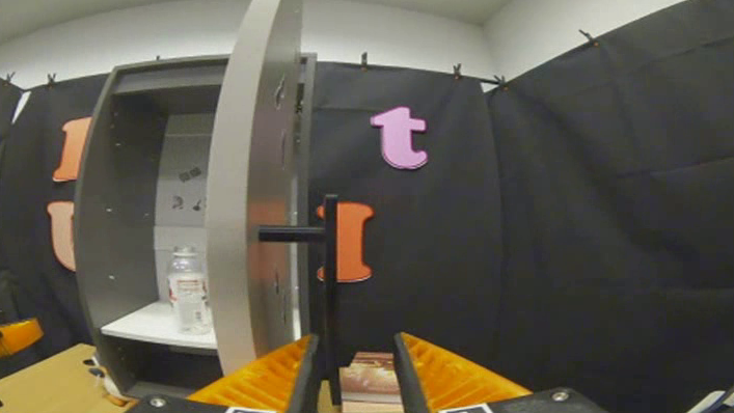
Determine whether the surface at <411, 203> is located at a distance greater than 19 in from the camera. yes
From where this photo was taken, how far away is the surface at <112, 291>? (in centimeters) I'd estimate 52.9 cm.
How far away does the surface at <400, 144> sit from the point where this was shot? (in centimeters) Looks like 106.8 cm.
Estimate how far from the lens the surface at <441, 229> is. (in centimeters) The surface at <441, 229> sits about 104.6 cm away.
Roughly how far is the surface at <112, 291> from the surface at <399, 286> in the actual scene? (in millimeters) Roughly 801 mm.
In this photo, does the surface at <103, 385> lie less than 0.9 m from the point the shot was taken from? yes
